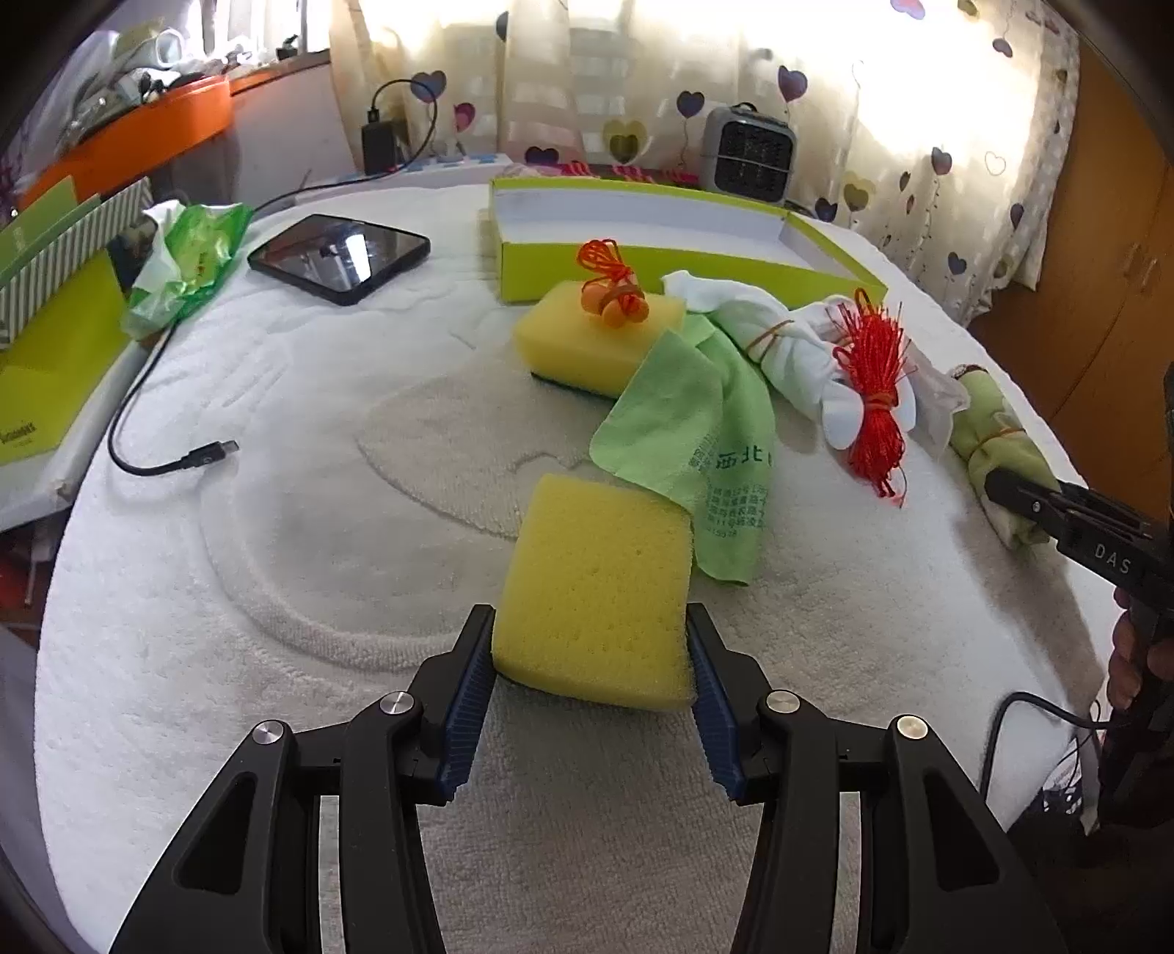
- To swap the places of the black phone and the yellow sponge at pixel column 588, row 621, which way in the image must the black phone move, right or left?
- right
- If this photo were printed on thin paper and viewed from the front, which side would the black phone be on, right or left?
- left
- Were both items moved onto the same ray from the camera without changing their distances, which would be the occluded one, the black phone or the yellow sponge?
- the black phone
